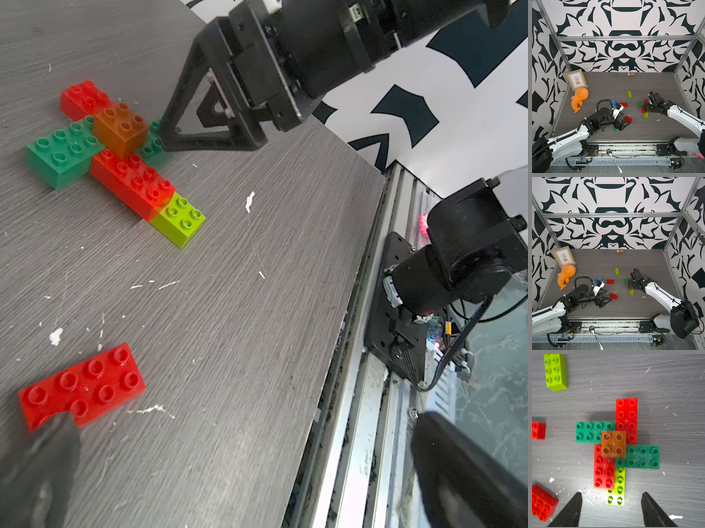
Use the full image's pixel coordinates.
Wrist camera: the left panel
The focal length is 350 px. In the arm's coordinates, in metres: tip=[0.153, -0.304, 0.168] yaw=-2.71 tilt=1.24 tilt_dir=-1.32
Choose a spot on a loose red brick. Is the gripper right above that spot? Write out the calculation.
Loose red brick: at (84, 385)
Spot straight below the gripper: (114, 506)
Offset right in the picture ≈ -0.033 m
Offset up in the picture ≈ 0.052 m
Picture right, in the arm's axes = (cos(yaw), sin(yaw)) = (cos(-2.71), sin(-2.71)) = (-0.908, -0.418)
Picture up, in the arm's axes = (-sin(yaw), cos(yaw)) = (0.418, -0.908)
Move = offset right × picture right + offset up × picture up = -0.033 × (-0.908, -0.418) + 0.052 × (0.418, -0.908) = (0.052, -0.033) m
Goal = tip + move = (0.153, -0.304) + (0.052, -0.033) = (0.205, -0.337) m
Length of the move = √(0.052² + (-0.033)²) = 0.062 m
Lined up (within 0.02 m)? 0.062 ≥ 0.02, so no
